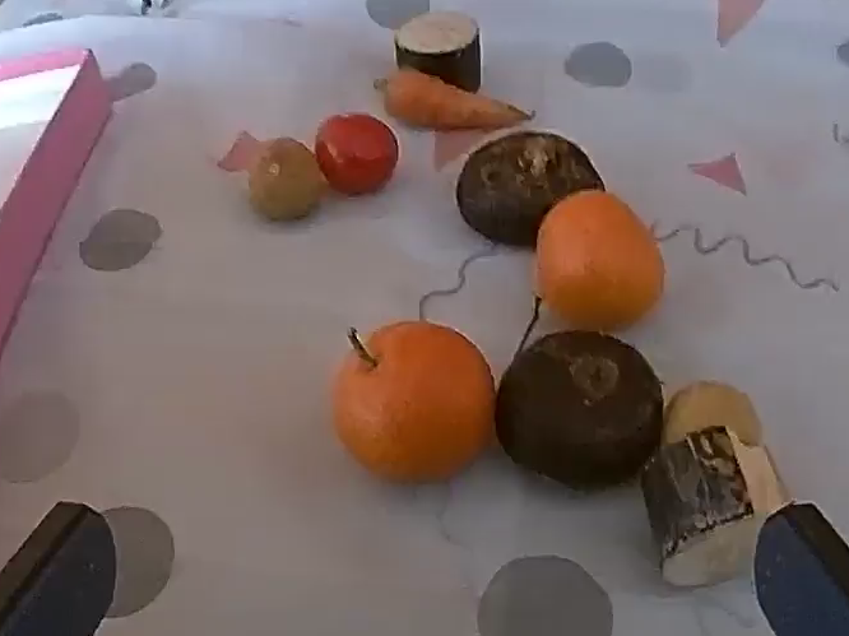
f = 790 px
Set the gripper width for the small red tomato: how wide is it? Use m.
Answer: 0.029
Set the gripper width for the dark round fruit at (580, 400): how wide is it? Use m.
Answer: 0.041
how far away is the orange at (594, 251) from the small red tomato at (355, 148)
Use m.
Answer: 0.099
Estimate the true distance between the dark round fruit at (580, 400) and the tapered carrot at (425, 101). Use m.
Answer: 0.157
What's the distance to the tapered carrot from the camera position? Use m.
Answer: 0.303
